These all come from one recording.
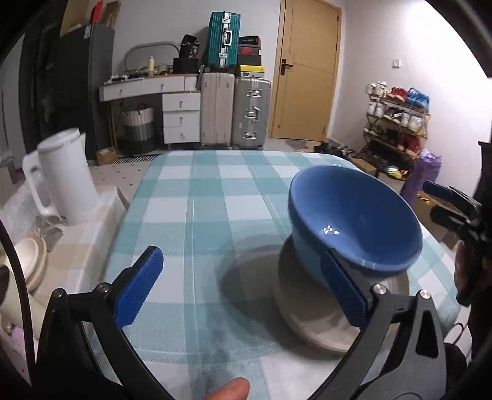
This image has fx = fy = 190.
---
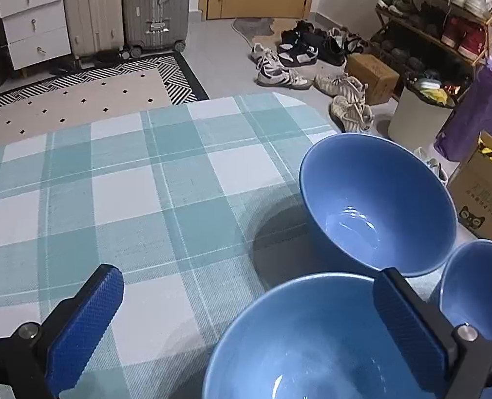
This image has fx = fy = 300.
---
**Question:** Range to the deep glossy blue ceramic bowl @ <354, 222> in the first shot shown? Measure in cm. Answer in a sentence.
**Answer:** The camera is 25.5 centimetres from the deep glossy blue ceramic bowl @ <354, 222> in the first shot shown.

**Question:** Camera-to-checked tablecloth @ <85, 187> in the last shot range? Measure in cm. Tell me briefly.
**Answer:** 37.4 centimetres.

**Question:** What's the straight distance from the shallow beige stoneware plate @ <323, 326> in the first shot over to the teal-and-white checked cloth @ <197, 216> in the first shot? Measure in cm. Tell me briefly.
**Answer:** 30.0 centimetres

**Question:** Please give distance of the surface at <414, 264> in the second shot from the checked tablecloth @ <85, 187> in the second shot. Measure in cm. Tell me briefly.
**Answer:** I get 43.3 centimetres.

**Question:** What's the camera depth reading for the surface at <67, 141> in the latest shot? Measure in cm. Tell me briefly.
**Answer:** 42.3 centimetres or so.

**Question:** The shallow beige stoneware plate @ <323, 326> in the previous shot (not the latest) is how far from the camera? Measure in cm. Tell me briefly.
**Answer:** Depth: 17.2 centimetres.

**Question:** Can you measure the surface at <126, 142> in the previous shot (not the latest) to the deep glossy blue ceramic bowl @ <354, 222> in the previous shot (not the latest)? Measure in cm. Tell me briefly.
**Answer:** Best guess: 229.0 centimetres.

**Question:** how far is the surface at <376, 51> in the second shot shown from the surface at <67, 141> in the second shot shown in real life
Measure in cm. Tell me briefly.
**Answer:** They're about 203.2 centimetres apart.

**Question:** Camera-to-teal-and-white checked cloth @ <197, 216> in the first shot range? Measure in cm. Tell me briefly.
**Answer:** I'd estimate 37.3 centimetres.

